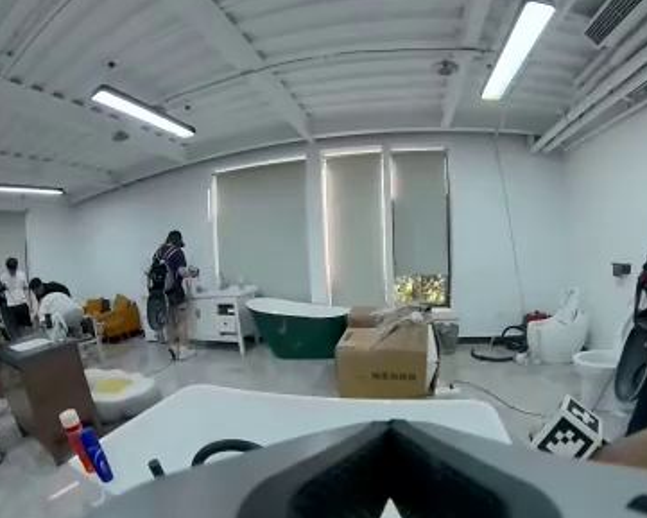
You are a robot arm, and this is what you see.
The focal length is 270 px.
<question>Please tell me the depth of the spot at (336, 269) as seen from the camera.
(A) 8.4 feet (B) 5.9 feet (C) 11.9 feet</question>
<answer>(C) 11.9 feet</answer>
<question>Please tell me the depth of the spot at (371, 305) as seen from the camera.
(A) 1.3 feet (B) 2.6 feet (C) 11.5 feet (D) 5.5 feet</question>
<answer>(C) 11.5 feet</answer>
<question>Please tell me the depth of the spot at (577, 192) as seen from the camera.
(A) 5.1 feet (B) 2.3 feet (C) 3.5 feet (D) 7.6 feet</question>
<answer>(D) 7.6 feet</answer>
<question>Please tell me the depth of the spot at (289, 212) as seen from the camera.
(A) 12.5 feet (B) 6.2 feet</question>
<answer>(A) 12.5 feet</answer>
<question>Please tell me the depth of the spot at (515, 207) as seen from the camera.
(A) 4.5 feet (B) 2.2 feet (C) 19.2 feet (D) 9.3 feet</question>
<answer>(D) 9.3 feet</answer>
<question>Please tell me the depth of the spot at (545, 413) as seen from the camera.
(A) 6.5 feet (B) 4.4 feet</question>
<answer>(B) 4.4 feet</answer>
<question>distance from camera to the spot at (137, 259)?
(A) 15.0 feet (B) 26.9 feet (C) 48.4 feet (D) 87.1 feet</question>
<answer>(A) 15.0 feet</answer>
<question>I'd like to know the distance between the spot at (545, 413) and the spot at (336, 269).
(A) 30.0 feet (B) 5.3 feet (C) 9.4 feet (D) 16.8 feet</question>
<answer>(C) 9.4 feet</answer>
